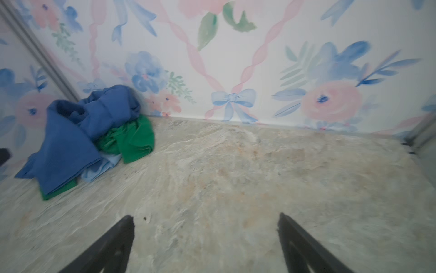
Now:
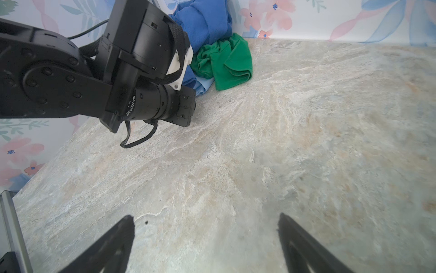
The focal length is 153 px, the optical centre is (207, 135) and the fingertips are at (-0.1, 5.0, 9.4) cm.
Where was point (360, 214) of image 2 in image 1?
[213, 242]
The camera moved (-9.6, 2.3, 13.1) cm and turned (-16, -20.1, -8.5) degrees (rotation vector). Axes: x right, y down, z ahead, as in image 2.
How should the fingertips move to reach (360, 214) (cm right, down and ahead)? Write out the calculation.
Match in image 1: (213, 242)
Lens distortion: small
With the camera's turn undone = (213, 242) rotated by (16, 20.1, 8.5) degrees = (253, 195)
Shift in x = 253 − 360 = -107 px
Pixels from centre = 253 − 207 = 46 px
Depth = (focal length × move right − pixels from centre × move ahead) / shift = (153 × (-9.6) − 46 × 13.1) / (-107) = (-1468.8 − 602.6) / (-107) = -2071.4 / (-107) = 19.4 cm
Right of the camera ≈ 19.5 cm
Down from the camera ≈ 9.3 cm
Offset = (right, down, depth) − fingertips = (19.5, 9.3, 19.4) − (-0.1, 5.0, 9.4) = (19.6, 4.3, 10.0) cm
Is that point where the fingertips would close? no
